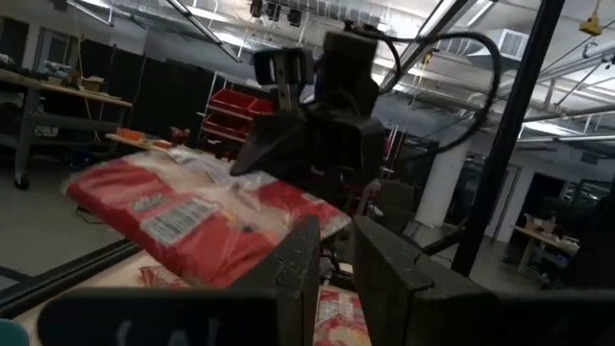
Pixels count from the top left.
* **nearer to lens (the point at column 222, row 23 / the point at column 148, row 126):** the point at column 148, row 126
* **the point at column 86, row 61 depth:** 3.9 m
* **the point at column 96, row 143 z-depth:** 3.4 m
